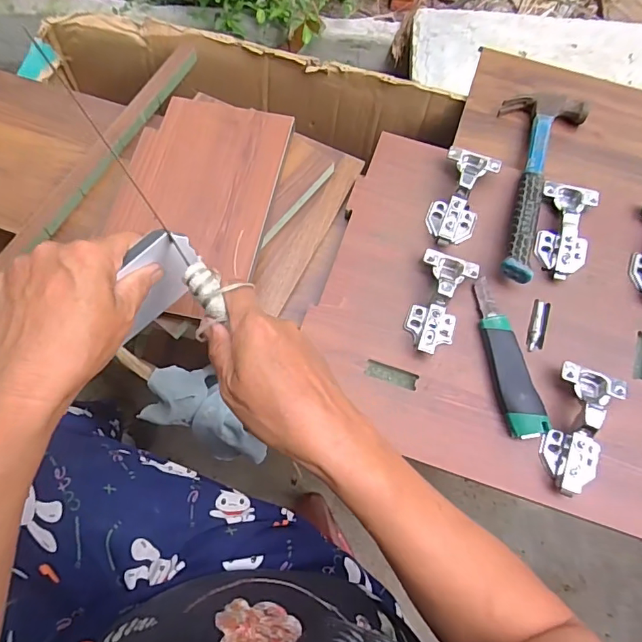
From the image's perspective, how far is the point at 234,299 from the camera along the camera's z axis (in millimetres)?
315

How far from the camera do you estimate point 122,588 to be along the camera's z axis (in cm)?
38.8

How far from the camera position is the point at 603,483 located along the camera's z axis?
1.444 feet

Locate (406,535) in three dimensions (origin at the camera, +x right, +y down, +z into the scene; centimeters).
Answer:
(5.1, 12.8, 28.5)

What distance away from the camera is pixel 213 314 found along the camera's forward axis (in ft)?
1.03

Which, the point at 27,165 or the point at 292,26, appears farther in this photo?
the point at 292,26

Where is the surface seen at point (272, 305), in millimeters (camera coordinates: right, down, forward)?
(-52, -17, 519)

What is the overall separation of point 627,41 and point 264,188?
1.23 metres

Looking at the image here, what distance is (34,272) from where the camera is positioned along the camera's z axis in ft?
0.90

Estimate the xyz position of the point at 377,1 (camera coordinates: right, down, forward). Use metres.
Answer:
(0.159, -0.898, 1.345)

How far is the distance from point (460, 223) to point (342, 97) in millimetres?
261

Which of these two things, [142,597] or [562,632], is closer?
[562,632]

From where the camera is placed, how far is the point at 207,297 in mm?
314

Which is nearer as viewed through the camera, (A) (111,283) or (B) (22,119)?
(A) (111,283)

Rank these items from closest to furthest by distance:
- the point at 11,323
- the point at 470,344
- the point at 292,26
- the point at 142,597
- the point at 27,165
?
1. the point at 11,323
2. the point at 142,597
3. the point at 470,344
4. the point at 27,165
5. the point at 292,26

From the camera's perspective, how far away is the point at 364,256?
1.731ft

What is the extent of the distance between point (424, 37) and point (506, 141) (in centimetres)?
82.5

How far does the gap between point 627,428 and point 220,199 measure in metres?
0.47

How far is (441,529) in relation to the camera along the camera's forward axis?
29.5 centimetres

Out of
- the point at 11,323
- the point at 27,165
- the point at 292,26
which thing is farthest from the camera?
the point at 292,26

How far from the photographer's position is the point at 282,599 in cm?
35.1

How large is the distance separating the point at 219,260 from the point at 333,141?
1.036ft

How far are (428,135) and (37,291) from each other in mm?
547
